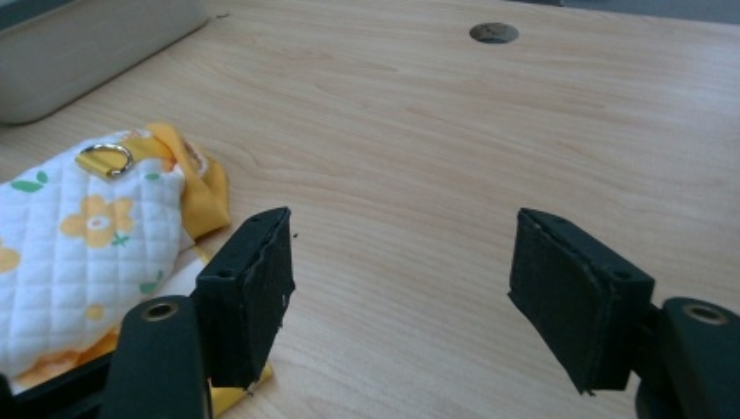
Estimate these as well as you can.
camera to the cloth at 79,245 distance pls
around 6.8 in
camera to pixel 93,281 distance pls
around 6.6 in
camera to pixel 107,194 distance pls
around 7.5 in
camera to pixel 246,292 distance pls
around 2.7 in
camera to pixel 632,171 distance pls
around 9.8 in
